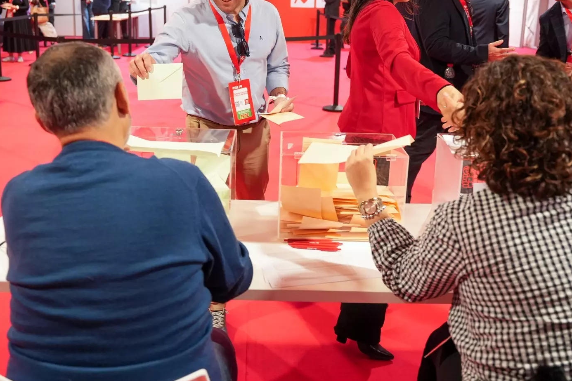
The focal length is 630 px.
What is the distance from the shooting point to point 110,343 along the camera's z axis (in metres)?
1.13

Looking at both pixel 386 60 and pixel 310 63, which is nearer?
pixel 386 60

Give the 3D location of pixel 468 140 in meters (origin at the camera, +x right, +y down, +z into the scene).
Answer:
(0.38, -0.10, 1.30)

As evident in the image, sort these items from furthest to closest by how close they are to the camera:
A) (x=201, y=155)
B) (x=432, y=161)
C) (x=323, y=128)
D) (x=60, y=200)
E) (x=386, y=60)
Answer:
(x=323, y=128)
(x=432, y=161)
(x=386, y=60)
(x=201, y=155)
(x=60, y=200)

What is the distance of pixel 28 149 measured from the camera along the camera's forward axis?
530 cm

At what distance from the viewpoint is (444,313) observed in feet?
9.39

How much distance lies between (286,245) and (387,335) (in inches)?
40.6

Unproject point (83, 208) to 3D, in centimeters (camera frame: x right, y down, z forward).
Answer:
(-35, 3, 111)

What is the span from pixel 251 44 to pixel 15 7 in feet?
27.5

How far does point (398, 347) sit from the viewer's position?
2582 mm

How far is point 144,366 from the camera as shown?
114 cm

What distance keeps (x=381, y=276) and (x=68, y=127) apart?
0.87 m

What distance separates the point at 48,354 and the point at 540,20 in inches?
132

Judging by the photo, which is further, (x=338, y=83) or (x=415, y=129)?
(x=338, y=83)

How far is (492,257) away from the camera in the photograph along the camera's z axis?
1184 mm

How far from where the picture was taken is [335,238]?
6.10 ft

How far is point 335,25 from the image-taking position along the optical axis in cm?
1326

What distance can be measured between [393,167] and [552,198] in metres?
0.72

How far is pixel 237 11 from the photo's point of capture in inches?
99.9

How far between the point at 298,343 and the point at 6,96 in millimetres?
6112

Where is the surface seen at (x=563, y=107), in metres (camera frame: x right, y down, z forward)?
(0.52, -0.15, 1.16)

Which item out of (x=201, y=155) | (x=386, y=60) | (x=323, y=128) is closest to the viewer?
(x=201, y=155)

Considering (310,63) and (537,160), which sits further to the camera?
(310,63)
